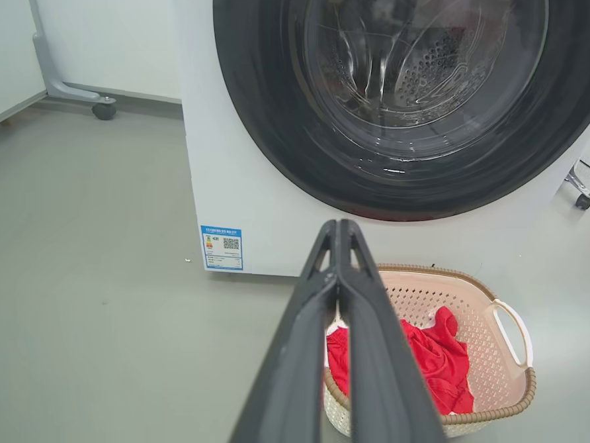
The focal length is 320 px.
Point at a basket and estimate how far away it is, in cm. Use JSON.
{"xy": [423, 288], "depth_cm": 56.9}
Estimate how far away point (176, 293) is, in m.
0.619
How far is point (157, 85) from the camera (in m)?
1.195
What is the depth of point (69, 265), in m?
0.612
